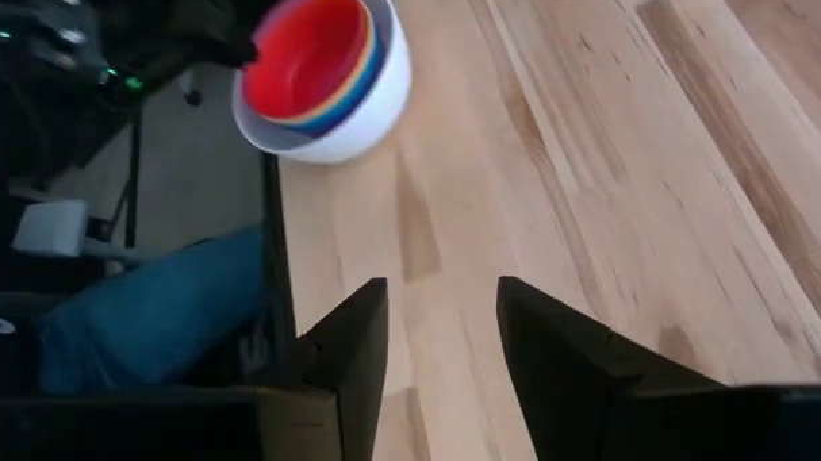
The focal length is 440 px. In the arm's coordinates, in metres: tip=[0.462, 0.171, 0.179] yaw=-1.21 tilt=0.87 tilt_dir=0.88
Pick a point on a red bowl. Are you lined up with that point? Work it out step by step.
Red bowl: at (310, 41)
Where the gripper would land if it went straight down: (585, 348)
Offset right in the image ≈ -0.187 m
Offset up in the image ≈ 0.269 m
Image right, in the arm's axes = (cos(yaw), sin(yaw)) = (cos(-1.21), sin(-1.21)) = (0.353, -0.936)
Image up, in the arm's axes = (-sin(yaw), cos(yaw)) = (0.936, 0.353)
Move = offset right × image right + offset up × image up = -0.187 × (0.353, -0.936) + 0.269 × (0.936, 0.353) = (0.186, 0.270) m
New position = tip + move = (0.462, 0.171) + (0.186, 0.270) = (0.648, 0.441) m
Distance to move = √(0.186² + 0.270²) = 0.328 m
Lined up (within 0.02 m)? 0.328 ≥ 0.02, so no
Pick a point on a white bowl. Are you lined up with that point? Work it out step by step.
White bowl: at (342, 143)
Where the gripper would land if it went straight down: (585, 348)
Offset right in the image ≈ -0.149 m
Offset up in the image ≈ 0.157 m
Image right, in the arm's axes = (cos(yaw), sin(yaw)) = (cos(-1.21), sin(-1.21)) = (0.353, -0.936)
Image up, in the arm's axes = (-sin(yaw), cos(yaw)) = (0.936, 0.353)
Move = offset right × image right + offset up × image up = -0.149 × (0.353, -0.936) + 0.157 × (0.936, 0.353) = (0.094, 0.195) m
New position = tip + move = (0.462, 0.171) + (0.094, 0.195) = (0.556, 0.366) m
Distance to move = √(0.094² + 0.195²) = 0.216 m
Lined up (within 0.02 m)? 0.216 ≥ 0.02, so no
